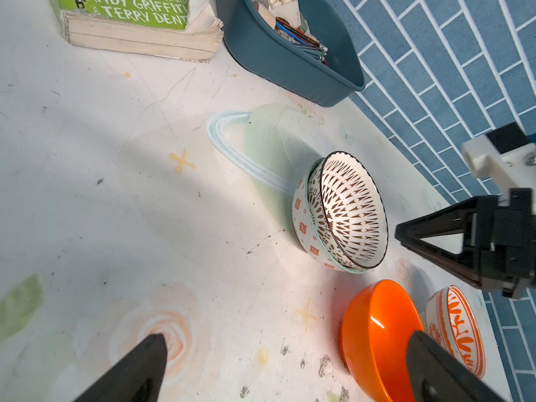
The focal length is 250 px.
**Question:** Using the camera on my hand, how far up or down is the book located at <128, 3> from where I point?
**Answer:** 126mm up.

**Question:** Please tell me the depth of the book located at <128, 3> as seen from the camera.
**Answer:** 202mm.

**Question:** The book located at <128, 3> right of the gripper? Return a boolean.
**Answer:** False

